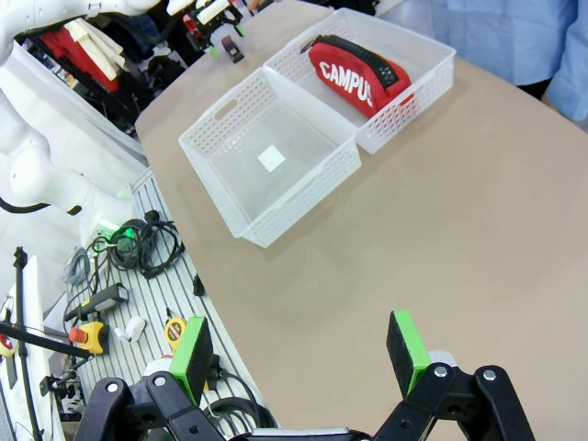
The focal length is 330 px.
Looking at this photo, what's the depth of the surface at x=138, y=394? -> 9.0 centimetres.
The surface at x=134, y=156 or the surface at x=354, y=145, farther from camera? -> The surface at x=134, y=156.
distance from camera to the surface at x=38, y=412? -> 63.2 centimetres.
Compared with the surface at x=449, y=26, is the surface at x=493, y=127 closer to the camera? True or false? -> True.
